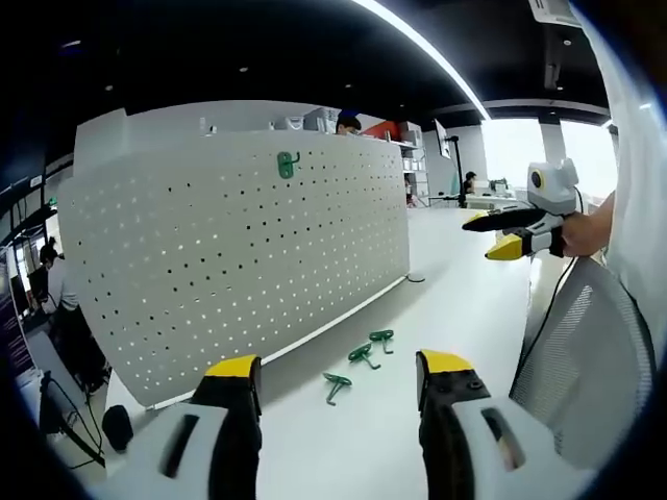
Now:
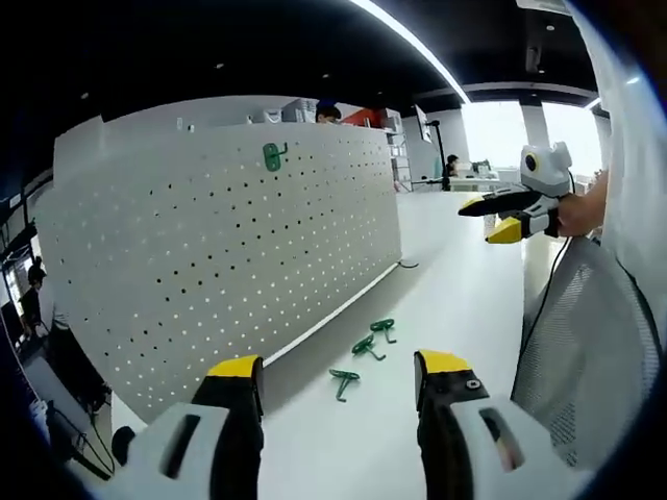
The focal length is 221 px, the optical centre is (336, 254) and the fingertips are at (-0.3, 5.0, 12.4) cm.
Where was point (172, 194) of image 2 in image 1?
[189, 192]
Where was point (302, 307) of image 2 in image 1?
[305, 311]
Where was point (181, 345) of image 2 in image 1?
[184, 334]
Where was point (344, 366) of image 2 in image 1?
[340, 371]
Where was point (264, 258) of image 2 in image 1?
[271, 261]
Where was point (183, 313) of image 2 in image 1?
[189, 304]
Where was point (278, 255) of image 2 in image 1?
[285, 259]
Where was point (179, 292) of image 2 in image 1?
[187, 284]
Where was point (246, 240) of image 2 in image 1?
[255, 241]
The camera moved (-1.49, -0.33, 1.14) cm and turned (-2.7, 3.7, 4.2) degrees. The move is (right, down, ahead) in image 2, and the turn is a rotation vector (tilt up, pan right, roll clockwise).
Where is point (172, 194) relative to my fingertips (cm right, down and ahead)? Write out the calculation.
Same point in image 1: (189, 192)
Lens distortion: too large to triangulate
Depth ≈ 20.4 cm
Right of the camera ≈ -19.8 cm
Down from the camera ≈ -7.3 cm
From the fingertips = (right, down, depth) − fingertips = (-19.8, -7.3, 20.4) − (-0.3, 5.0, 12.4) = (-19.5, -12.3, 8.0) cm
Between the fingers? no
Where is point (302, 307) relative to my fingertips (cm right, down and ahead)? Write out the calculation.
Same point in image 1: (305, 311)
Lens distortion: small
With the camera's turn undone = (305, 311) rotated by (2.7, -3.7, -4.2) degrees = (295, 303)
Shift in x = 295 − 302 = -7 px, too small to triangulate
Depth ≈ 37.7 cm
Right of the camera ≈ -6.0 cm
Down from the camera ≈ 9.3 cm
From the fingertips = (right, down, depth) − fingertips = (-6.0, 9.3, 37.7) − (-0.3, 5.0, 12.4) = (-5.7, 4.3, 25.3) cm
Between the fingers? no
